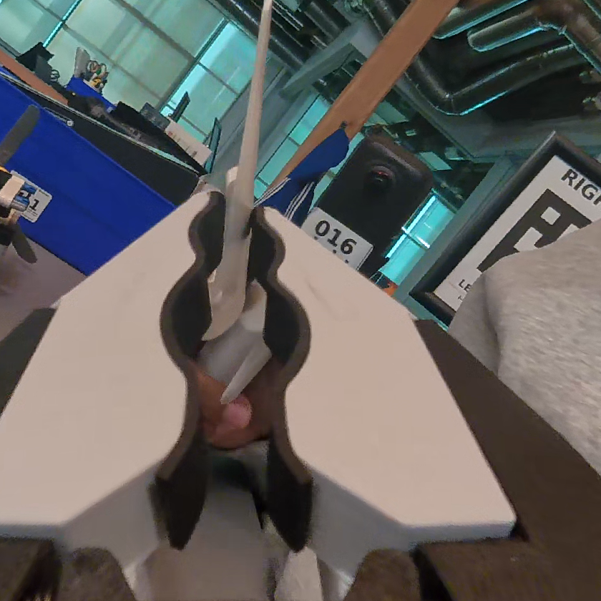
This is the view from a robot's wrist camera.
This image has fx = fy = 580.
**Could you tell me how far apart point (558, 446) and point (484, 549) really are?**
about 0.019 metres

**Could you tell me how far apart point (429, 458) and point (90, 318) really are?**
about 0.055 metres

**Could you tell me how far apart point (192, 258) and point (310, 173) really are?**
about 2.781 metres

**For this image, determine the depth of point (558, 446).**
about 0.079 metres

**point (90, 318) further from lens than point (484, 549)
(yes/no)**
yes

